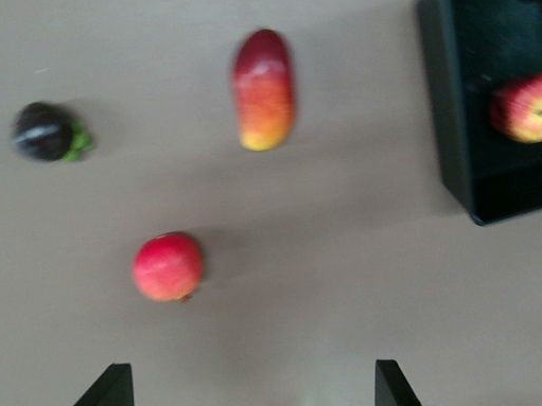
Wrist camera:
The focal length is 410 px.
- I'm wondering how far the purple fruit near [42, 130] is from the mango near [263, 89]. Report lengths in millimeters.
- roughly 226mm
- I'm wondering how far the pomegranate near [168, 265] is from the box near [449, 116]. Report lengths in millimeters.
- roughly 338mm
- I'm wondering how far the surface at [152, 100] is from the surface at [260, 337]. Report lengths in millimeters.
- roughly 341mm
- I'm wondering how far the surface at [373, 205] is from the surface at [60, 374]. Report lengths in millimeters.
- roughly 500mm
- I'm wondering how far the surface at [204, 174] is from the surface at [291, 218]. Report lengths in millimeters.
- roughly 119mm
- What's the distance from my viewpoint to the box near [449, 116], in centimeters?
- roughly 40.9cm
